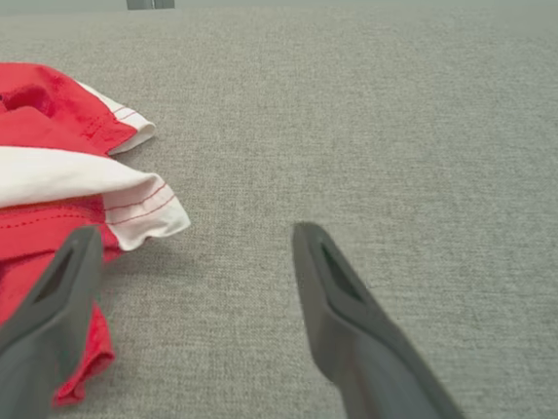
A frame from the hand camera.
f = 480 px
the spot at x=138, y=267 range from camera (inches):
7
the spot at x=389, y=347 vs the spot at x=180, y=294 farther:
spot at x=180, y=294
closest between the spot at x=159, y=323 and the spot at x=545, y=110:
spot at x=159, y=323
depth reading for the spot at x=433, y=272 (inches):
8
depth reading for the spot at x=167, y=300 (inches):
7
